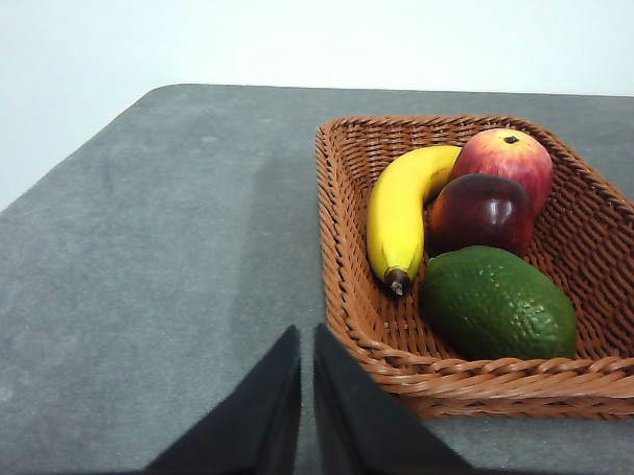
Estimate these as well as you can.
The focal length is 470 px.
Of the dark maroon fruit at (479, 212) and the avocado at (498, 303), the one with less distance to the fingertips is the avocado.
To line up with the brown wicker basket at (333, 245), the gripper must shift right.
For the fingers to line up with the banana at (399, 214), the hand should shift 2 inches to the right.
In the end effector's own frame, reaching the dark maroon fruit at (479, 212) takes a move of 4 inches to the right, 1 inch down and 7 inches forward.
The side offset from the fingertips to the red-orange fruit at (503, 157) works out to 5 inches to the right.
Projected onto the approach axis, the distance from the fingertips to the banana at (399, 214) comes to 7 inches.
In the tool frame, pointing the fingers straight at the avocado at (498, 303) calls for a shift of 4 inches to the right and 2 inches down.
